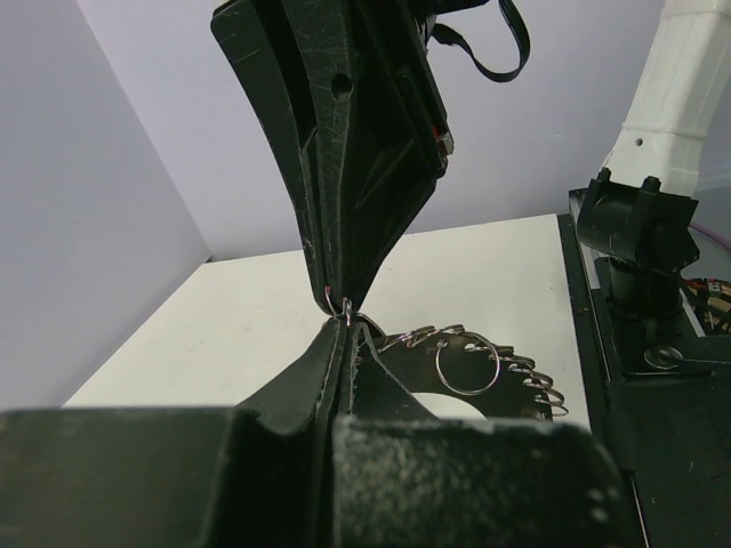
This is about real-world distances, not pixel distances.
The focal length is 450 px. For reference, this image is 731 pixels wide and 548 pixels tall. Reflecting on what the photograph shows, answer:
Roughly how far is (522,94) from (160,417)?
73.0 centimetres

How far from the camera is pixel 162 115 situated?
0.835 metres

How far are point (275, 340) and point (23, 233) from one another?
39.6 centimetres

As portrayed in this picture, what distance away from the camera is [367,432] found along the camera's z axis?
3.3 cm

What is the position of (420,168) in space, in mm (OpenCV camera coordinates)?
(25, -48, 195)

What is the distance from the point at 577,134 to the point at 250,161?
56.2cm

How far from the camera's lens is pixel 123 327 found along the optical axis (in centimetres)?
77.9

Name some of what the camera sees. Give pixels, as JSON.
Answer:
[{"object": "small split ring there", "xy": [347, 309]}]

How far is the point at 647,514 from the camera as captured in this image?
1.025 feet

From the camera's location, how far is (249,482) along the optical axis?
0.135ft

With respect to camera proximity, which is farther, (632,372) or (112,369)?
(112,369)

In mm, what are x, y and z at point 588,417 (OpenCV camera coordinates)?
(198, 121, 391)

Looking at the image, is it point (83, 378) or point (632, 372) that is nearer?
point (632, 372)

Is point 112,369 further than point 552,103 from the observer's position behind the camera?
Yes

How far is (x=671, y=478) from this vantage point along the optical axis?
0.327 metres

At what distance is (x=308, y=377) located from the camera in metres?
0.095

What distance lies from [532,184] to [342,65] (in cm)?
64.7

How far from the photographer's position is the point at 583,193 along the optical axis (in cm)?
70.8
